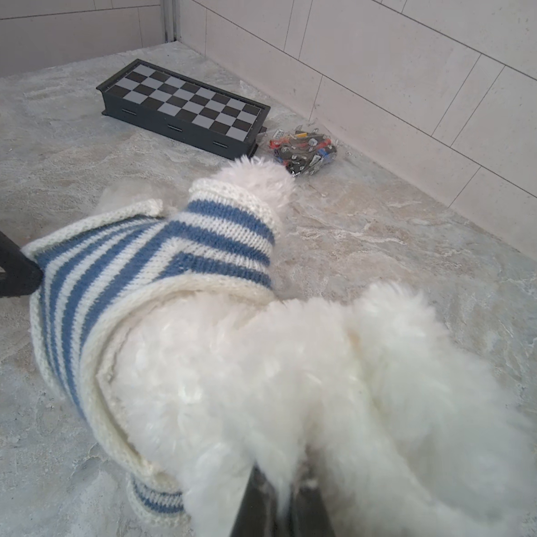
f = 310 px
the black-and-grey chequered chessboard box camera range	48 centimetres
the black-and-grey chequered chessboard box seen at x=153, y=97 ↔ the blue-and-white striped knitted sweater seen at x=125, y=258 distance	46 centimetres
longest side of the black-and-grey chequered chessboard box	25 centimetres
